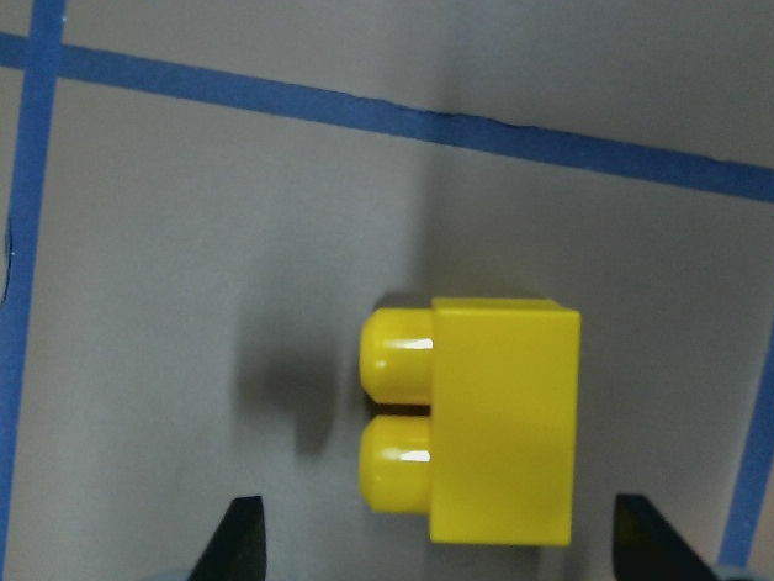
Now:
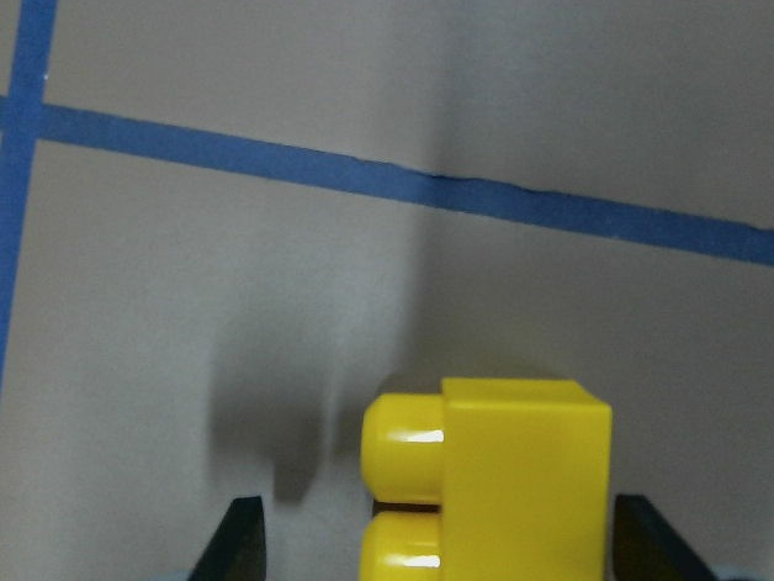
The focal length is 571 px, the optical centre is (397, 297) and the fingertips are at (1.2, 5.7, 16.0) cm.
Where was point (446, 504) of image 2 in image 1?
[434, 402]
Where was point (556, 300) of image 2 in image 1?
[535, 226]
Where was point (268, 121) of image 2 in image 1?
[270, 60]
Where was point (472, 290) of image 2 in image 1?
[460, 217]
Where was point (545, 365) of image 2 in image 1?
[526, 286]
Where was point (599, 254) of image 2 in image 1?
[573, 184]
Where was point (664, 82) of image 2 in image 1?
[631, 23]
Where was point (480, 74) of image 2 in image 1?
[465, 16]
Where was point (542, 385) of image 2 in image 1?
[521, 301]
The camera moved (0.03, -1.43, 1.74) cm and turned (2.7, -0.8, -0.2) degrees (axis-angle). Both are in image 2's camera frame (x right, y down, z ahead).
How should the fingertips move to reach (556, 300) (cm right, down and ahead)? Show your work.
Match in image 1: (535, 226)
Lens distortion: small
Corrected for the turn = (535, 226) rotated by (-2.7, 0.8, 0.2) degrees = (543, 253)
Shift in y = 253 − 300 = -47 px
Pixels from centre = 253 − 297 = -44 px
Depth = (focal length × move down − pixels from centre × move ahead) ÷ shift = (571 × (-1.43) − (-44) × 1.74) ÷ (-47) = (-816.53 − (-76.56)) ÷ (-47) = -739.97 ÷ (-47) = 15.7 cm
Right of the camera = (x − centre x) × depth ÷ focal length = (556 − 397) × 15.7 ÷ 571 = 4.4 cm
Down from the camera = (y − centre y) × depth ÷ focal length = (300 − 297) × 15.7 ÷ 571 = 0.1 cm
Offset = (right, down, depth) − fingertips = (4.4, 0.1, 15.7) − (1.2, 5.7, 16.0) = (3.2, -5.6, -0.3) cm
Between the fingers? no
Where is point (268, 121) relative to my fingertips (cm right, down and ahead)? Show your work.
Match in image 1: (270, 60)
Lens distortion: small
Corrected for the turn = (270, 60) rotated by (-2.7, 0.8, 0.2) degrees = (281, 91)
Shift in y = 91 − 121 = -30 px
Pixels from centre = 91 − 297 = -206 px
Depth = (focal length × move down − pixels from centre × move ahead) ÷ shift = (571 × (-1.43) − (-206) × 1.74) ÷ (-30) = (-816.53 − (-358.44)) ÷ (-30) = -458.09 ÷ (-30) = 15.3 cm
Right of the camera = (x − centre x) × depth ÷ focal length = (268 − 397) × 15.3 ÷ 571 = -3.5 cm
Down from the camera = (y − centre y) × depth ÷ focal length = (121 − 297) × 15.3 ÷ 571 = -4.7 cm
Offset = (right, down, depth) − fingertips = (-3.5, -4.7, 15.3) − (1.2, 5.7, 16.0) = (-4.7, -10.4, -0.7) cm
Between the fingers? no
